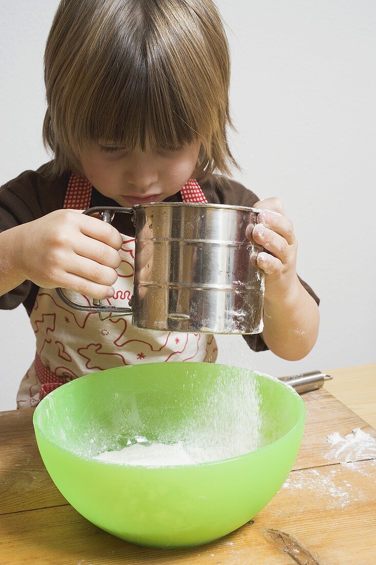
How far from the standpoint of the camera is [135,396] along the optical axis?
0.64 metres

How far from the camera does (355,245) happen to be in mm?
1826

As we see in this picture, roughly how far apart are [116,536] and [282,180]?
139 cm

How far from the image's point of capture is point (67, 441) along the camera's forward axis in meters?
0.56

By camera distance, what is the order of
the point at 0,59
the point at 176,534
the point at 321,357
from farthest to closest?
the point at 321,357, the point at 0,59, the point at 176,534

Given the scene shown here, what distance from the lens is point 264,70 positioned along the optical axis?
1.57 m

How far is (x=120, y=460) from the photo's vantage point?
21.6 inches

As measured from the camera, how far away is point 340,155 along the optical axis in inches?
68.2

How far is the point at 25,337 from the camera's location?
1486 mm

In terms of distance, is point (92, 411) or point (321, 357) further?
point (321, 357)

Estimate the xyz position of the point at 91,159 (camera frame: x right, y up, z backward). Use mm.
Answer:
(-129, 165, -693)

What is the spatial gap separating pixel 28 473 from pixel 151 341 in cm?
34

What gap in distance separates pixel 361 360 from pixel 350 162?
2.42 ft

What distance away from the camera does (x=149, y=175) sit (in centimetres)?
67

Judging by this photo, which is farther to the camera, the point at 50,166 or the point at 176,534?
the point at 50,166

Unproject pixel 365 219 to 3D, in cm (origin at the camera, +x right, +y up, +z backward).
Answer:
(63, 22, -183)

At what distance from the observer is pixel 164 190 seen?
2.37 feet

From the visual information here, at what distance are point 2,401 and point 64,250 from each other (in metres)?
1.13

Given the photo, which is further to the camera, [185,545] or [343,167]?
[343,167]

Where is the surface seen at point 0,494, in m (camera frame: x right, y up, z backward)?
(-0.19, -0.22, -0.53)

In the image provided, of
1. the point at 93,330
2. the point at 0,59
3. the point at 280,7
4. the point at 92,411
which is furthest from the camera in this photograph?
the point at 280,7

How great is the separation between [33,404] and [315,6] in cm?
141

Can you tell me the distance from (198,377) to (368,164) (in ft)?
4.61
